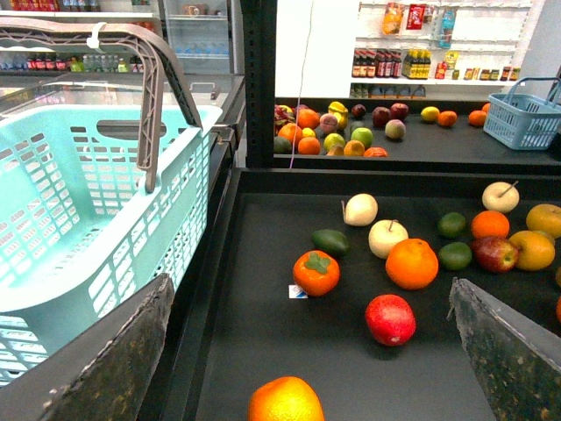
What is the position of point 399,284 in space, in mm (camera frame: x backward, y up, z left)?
(-675, -136, -231)

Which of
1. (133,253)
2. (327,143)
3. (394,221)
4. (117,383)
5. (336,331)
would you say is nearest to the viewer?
(117,383)

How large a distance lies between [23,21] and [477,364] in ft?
1.187

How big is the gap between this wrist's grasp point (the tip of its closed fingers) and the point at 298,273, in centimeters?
55.9

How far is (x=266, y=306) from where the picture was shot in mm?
638

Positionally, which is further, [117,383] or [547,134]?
[547,134]

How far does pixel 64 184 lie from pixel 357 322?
0.525 m

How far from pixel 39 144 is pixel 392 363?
2.000ft

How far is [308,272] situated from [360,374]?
0.192m

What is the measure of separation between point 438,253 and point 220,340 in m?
0.514

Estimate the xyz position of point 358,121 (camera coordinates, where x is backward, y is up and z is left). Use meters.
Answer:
(-1.549, 0.411, -0.347)

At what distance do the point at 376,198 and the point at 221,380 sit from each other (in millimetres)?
667

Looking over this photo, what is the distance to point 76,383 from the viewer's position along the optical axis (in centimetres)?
6.1

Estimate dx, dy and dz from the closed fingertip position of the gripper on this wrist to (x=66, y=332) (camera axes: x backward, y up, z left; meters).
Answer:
(-0.108, -0.050, 0.138)

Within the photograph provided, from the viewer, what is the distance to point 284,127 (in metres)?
1.315

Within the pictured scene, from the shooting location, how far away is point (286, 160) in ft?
3.472

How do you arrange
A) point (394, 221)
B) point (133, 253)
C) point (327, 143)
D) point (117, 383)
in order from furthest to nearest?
point (327, 143)
point (394, 221)
point (133, 253)
point (117, 383)

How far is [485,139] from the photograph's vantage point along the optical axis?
1.499 metres

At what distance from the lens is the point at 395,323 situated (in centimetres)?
53.9

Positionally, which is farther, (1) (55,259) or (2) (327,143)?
(2) (327,143)

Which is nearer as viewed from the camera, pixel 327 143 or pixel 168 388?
pixel 168 388

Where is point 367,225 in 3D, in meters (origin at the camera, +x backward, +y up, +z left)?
(-0.869, -0.029, -0.218)

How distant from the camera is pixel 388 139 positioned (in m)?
1.461

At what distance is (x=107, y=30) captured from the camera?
26.4 cm

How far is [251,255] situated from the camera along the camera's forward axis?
29.97 inches

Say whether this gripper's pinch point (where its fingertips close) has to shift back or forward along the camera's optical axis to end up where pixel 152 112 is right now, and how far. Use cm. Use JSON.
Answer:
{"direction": "forward", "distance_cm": 16.7}

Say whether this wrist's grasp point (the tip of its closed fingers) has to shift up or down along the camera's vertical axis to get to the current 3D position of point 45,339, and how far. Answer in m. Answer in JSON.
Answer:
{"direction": "down", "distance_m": 0.054}
